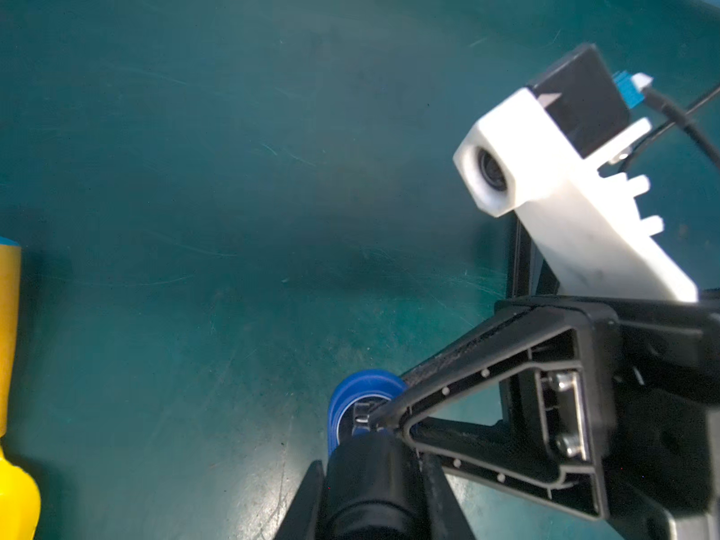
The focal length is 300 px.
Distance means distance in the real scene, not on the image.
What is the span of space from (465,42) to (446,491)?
333 mm

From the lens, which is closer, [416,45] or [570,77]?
[570,77]

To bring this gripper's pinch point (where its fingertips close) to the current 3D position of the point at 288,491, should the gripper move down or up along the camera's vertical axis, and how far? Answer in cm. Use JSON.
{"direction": "down", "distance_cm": 8.8}

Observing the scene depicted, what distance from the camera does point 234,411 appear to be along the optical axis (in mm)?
202

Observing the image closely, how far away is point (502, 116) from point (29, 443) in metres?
0.283

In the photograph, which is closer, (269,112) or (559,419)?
(559,419)

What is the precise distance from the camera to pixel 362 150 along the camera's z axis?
246mm

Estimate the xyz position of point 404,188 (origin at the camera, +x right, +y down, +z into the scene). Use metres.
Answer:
(0.037, -0.062, 0.252)

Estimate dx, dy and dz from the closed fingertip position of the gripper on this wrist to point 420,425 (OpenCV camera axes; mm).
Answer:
(22, 2, 24)

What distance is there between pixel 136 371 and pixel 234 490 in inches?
3.79

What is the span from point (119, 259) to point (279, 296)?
0.328 feet

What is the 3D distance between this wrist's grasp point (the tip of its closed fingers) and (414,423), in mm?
26

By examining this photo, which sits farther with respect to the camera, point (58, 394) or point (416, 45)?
point (416, 45)

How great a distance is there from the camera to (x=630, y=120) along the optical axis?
11.2 centimetres

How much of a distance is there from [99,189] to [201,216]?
60 mm

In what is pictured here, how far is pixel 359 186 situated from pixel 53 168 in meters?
0.194

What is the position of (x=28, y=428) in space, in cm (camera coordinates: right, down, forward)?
(-19.1, 8.5, 17.6)

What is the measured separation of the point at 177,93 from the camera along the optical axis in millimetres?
218

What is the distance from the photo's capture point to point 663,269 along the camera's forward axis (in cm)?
9.8

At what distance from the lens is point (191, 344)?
7.90 inches

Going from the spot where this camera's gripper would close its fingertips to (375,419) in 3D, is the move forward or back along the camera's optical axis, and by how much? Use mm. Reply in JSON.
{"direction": "forward", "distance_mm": 19}

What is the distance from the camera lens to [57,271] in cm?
18.9

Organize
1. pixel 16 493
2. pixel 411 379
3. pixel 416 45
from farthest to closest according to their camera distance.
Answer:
pixel 416 45 → pixel 16 493 → pixel 411 379

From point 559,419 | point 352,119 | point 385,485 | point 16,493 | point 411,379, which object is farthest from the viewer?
point 352,119

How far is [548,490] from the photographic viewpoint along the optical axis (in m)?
0.097

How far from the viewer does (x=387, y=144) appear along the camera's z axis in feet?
0.828

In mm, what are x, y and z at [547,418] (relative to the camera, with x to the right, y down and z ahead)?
(64, 47, 98)
